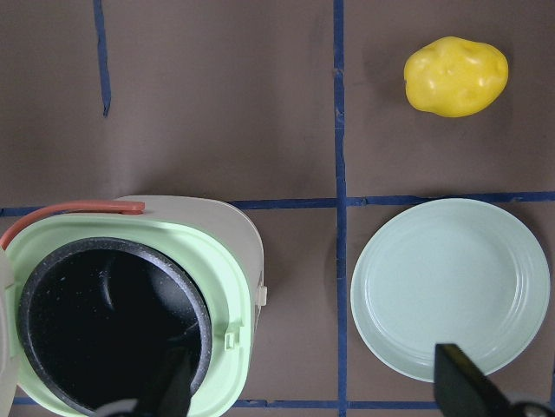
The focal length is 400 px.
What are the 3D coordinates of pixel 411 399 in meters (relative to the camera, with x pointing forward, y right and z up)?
(0.458, 0.147, -0.221)

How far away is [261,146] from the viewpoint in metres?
0.420

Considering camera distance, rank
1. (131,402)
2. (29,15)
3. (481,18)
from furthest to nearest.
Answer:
(29,15) > (481,18) > (131,402)

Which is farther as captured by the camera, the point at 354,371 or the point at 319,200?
the point at 354,371

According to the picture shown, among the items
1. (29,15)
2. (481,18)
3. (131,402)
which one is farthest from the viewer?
(29,15)

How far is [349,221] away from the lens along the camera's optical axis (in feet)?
1.401

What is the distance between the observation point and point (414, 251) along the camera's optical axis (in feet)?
1.372

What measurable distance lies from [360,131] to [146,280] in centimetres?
26.1

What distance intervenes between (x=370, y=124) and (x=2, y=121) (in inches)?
15.67

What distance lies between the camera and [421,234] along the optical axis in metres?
0.414

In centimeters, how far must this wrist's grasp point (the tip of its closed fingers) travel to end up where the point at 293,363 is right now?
32.5

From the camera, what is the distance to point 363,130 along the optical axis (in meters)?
0.409

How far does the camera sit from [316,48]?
1.309 ft

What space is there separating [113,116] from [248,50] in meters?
0.160

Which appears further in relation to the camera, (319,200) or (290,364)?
(290,364)

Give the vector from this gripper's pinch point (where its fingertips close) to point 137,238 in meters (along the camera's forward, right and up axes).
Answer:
(0.104, -0.106, 0.039)

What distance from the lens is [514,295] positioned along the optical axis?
418 mm

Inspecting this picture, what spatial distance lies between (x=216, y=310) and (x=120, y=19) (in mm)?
321

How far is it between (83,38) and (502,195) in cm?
46.2

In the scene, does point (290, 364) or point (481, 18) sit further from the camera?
point (290, 364)

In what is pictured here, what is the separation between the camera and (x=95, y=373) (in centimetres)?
31.5

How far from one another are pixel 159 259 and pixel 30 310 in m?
0.099

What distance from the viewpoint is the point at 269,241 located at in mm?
437

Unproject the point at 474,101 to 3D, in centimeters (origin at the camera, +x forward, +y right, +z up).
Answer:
(35.6, 17.1, 9.3)

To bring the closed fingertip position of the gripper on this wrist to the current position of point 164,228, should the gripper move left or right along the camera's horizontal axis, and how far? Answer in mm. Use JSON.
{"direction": "left", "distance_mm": 90}

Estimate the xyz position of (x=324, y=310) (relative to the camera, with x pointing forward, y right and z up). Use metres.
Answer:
(0.447, 0.047, -0.117)

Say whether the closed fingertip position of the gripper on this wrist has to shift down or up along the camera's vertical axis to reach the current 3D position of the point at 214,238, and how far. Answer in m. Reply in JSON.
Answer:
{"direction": "up", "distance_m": 0.038}
